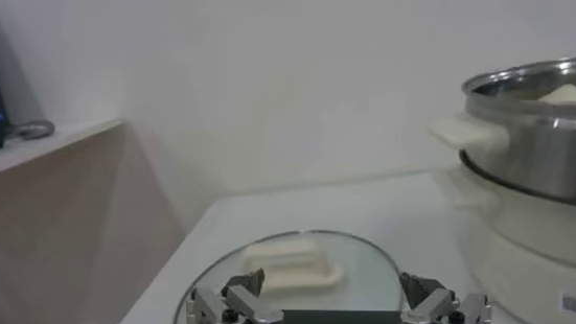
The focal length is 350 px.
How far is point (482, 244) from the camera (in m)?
0.360
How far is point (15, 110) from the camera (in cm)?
72.2
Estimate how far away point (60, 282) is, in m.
0.905
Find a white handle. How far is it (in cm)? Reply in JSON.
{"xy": [463, 133], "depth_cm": 29.7}
